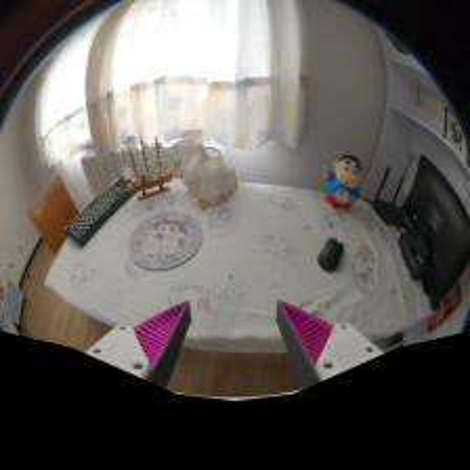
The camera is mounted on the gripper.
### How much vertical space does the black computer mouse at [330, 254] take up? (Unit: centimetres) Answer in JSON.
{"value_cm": 2.9}

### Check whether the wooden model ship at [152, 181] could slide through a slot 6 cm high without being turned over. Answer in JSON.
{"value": false}

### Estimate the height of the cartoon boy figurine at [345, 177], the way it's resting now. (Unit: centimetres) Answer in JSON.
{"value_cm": 20.8}

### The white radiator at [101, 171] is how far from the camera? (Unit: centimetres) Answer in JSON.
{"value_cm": 85.8}

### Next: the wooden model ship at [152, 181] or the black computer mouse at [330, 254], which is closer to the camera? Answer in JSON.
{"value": "black computer mouse"}

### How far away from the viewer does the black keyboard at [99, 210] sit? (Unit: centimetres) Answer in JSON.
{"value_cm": 52.1}

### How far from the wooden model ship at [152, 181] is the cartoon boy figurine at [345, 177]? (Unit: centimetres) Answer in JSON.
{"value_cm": 68.7}

